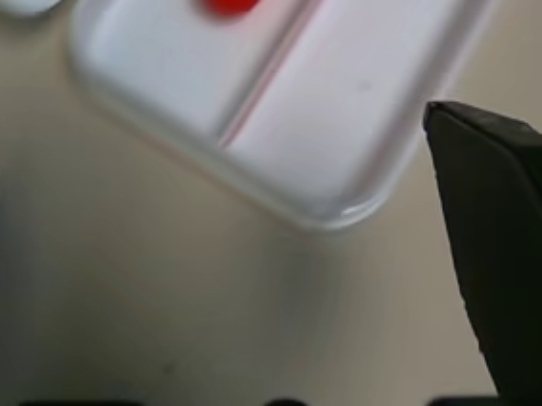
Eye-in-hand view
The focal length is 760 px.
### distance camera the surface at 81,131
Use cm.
approximately 17.6cm

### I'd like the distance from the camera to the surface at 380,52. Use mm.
approximately 189mm

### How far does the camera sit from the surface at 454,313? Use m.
approximately 0.183m

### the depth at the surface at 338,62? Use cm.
approximately 18.7cm

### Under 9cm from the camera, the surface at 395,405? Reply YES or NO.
NO

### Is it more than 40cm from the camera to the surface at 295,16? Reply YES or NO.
NO

